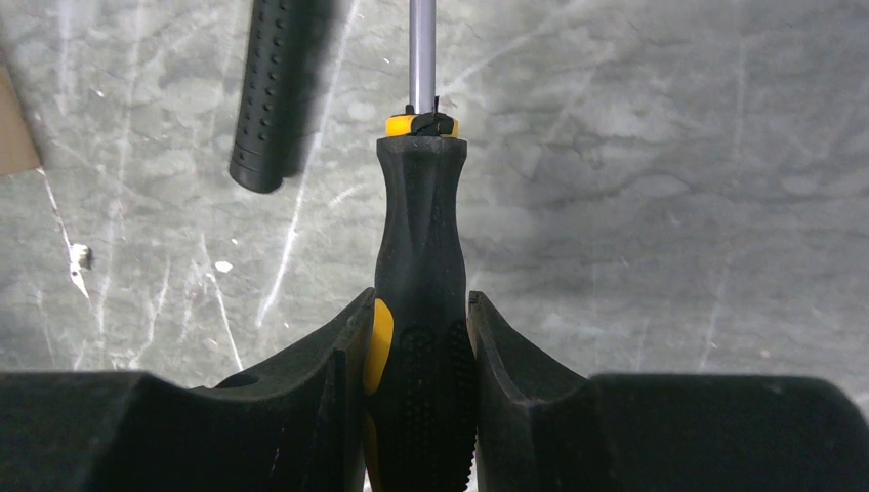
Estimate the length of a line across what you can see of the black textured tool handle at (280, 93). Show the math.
Actual span ≈ 2.2 cm
Edges: (243, 88), (308, 98)
Span in pixels = √((308 - 243)² + (98 - 88)²) = 66 px
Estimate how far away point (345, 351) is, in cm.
9.5
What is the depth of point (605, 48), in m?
0.132
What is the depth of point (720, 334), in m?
0.162
